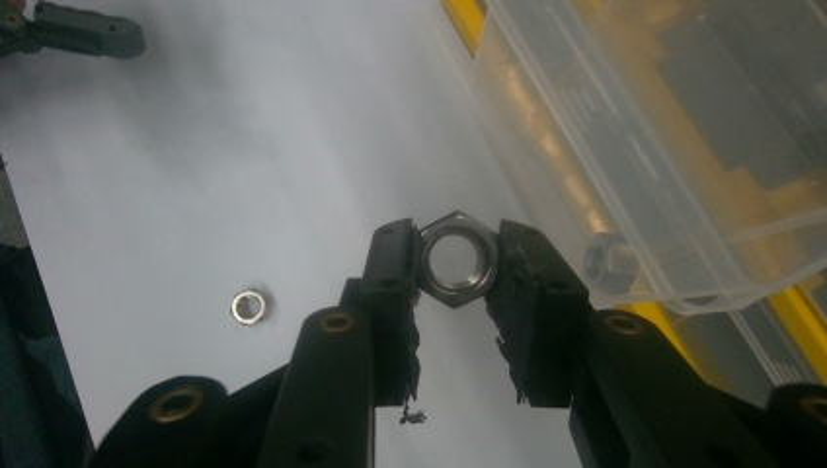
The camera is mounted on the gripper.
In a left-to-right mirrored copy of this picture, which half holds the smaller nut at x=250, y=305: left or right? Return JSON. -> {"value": "right"}
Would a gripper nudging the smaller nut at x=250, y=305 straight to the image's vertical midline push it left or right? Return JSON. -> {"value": "right"}
